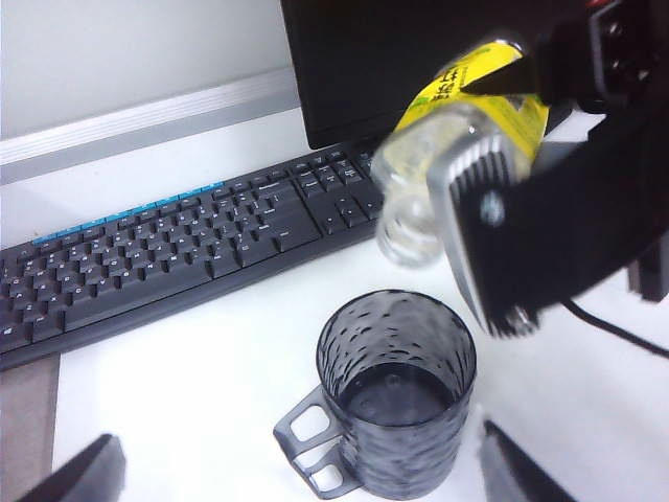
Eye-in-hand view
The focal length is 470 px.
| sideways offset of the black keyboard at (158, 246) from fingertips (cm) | 15.6 left |
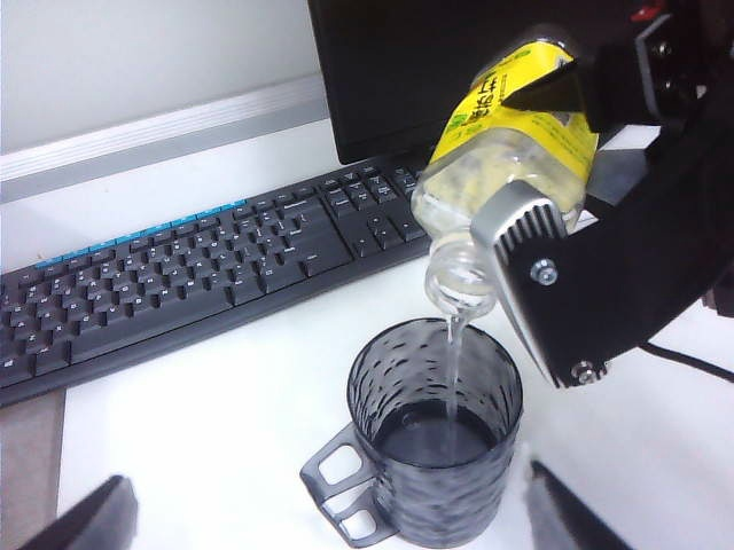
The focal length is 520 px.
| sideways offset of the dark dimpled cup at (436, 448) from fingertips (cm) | 4.3 right |
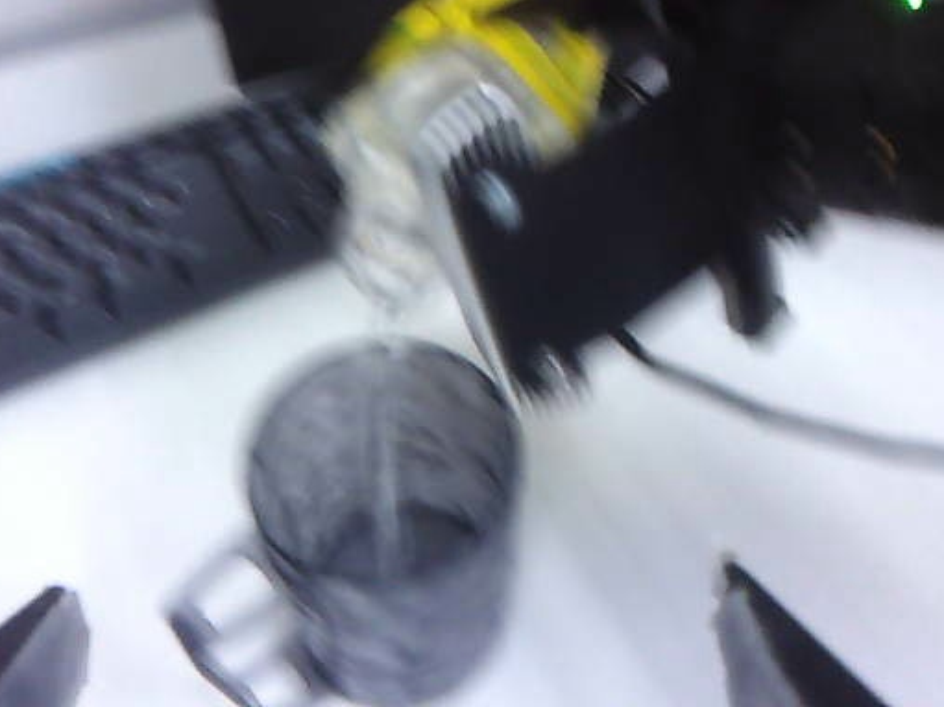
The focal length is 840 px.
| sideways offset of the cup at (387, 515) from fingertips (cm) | 2.7 left |
